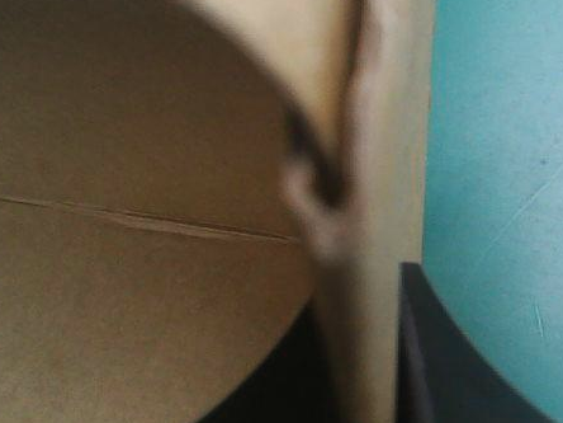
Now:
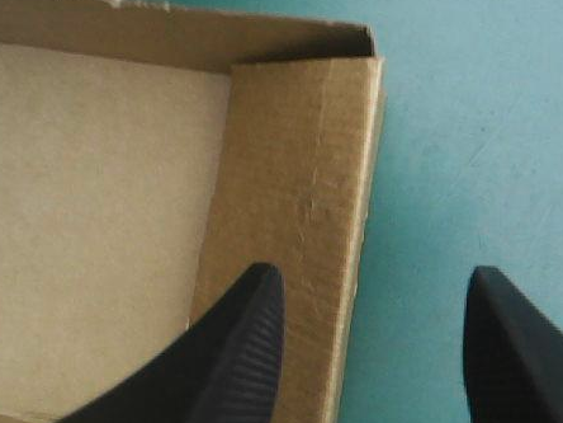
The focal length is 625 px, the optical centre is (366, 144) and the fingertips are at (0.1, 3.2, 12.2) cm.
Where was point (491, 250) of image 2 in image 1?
[552, 331]
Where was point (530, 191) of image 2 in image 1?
out of view
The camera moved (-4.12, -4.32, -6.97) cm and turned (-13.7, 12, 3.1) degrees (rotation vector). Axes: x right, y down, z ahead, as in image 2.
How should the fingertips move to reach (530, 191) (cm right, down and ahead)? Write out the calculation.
In image 1: out of view, so can't triangulate
Depth ≈ 29.5 cm
Right of the camera = (x - centre x) · depth / focal length = (530 - 366) · 29.5 / 625 = 7.7 cm
Down from the camera = (y - centre y) · depth / focal length = (191 - 144) · 29.5 / 625 = 2.2 cm
From the fingertips = (right, down, depth) - fingertips = (7.7, 2.2, 29.5) - (0.1, 3.2, 12.2) = (7.6, -1.0, 17.3) cm
Is that point where the fingertips would close? no
